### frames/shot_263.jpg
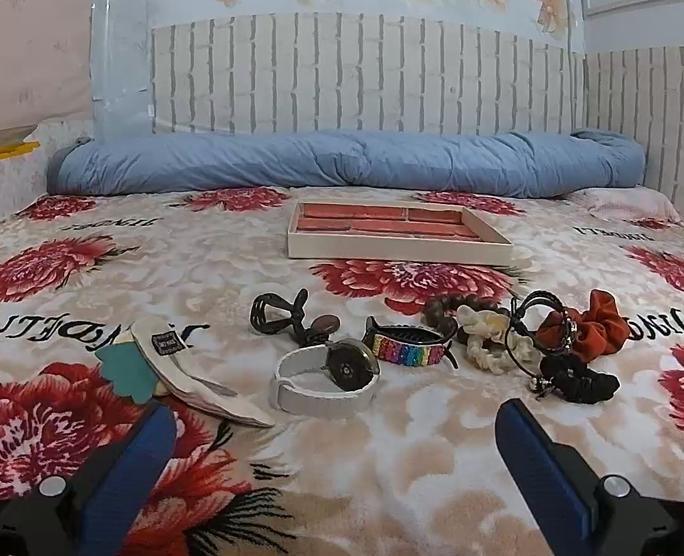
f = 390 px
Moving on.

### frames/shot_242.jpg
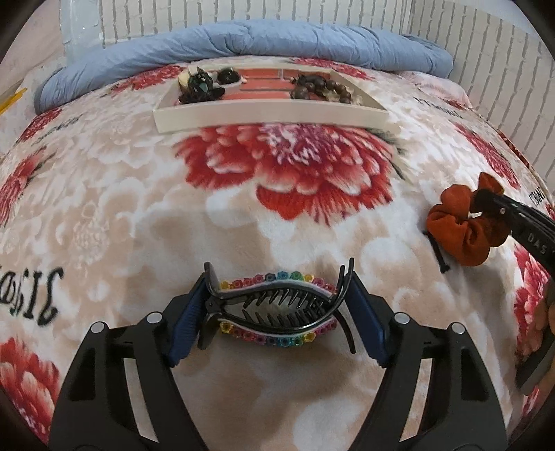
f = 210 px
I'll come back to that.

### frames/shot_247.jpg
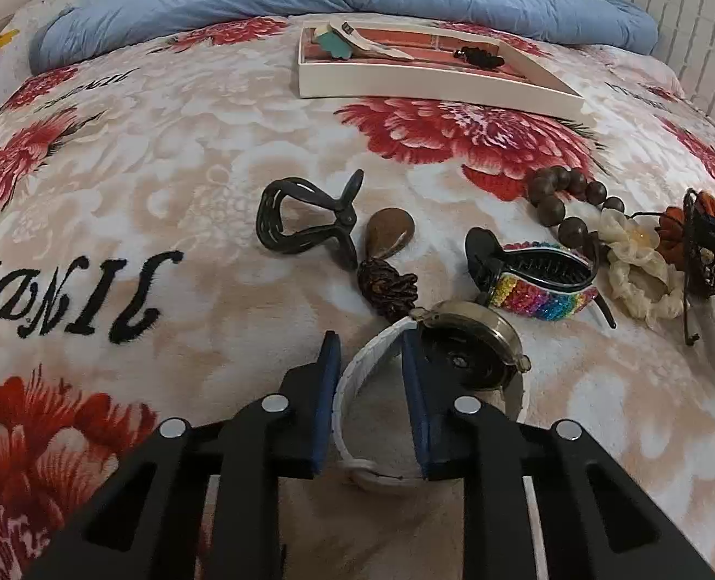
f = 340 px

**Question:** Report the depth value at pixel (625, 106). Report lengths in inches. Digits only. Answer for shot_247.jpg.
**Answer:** 15

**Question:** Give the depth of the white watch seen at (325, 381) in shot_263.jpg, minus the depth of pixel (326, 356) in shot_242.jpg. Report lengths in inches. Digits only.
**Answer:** 7

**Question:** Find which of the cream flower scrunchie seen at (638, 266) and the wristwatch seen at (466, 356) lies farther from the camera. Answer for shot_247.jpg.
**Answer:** cream flower scrunchie

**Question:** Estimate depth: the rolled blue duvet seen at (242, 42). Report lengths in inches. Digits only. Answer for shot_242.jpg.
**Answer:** 21

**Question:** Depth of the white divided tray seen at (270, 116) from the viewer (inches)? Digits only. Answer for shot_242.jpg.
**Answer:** 10

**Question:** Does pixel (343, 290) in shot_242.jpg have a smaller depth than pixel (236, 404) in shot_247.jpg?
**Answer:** Yes.

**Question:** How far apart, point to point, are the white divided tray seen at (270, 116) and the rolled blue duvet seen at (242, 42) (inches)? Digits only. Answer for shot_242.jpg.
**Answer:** 23

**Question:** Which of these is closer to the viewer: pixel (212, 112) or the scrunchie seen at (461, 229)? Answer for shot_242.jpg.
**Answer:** scrunchie seen at (461, 229)

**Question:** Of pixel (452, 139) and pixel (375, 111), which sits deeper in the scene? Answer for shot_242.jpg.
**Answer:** pixel (452, 139)

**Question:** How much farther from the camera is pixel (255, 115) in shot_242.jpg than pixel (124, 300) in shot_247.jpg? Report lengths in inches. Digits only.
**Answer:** 4

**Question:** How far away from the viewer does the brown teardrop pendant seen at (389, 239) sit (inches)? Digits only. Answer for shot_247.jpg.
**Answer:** 7

